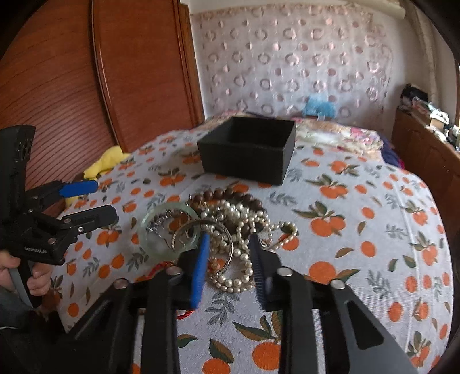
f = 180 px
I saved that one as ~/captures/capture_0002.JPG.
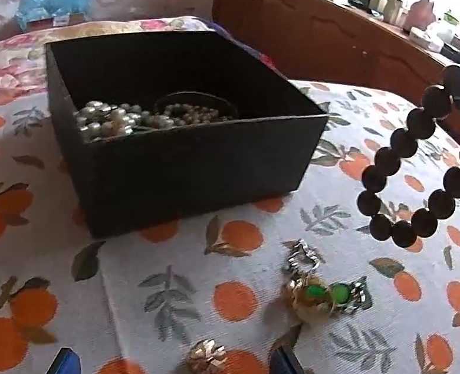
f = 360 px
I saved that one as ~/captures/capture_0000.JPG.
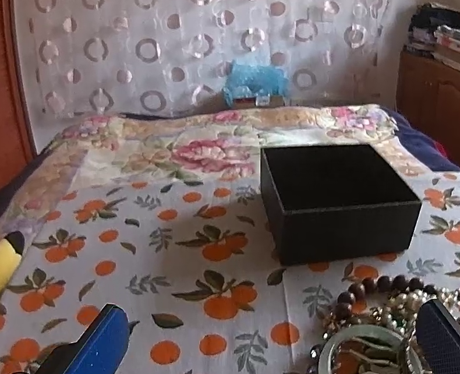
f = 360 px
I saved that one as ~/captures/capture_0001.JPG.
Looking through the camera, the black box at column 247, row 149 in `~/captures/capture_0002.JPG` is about 9 inches away.
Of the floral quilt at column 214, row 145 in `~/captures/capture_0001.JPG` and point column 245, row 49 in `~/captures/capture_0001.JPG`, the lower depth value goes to the floral quilt at column 214, row 145 in `~/captures/capture_0001.JPG`.
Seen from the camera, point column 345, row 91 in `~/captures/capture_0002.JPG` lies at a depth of 54 inches.
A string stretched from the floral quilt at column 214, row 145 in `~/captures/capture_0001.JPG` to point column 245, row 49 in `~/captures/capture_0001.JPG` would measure 41 inches.
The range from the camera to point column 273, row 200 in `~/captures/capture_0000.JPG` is 8 inches.
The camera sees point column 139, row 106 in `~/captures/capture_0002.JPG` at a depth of 34 inches.
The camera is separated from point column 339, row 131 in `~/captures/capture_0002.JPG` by 41 inches.
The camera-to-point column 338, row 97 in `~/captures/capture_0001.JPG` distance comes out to 83 inches.
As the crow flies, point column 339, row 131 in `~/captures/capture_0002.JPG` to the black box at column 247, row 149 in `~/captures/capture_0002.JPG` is 47 inches.
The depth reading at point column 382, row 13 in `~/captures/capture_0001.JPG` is 75 inches.
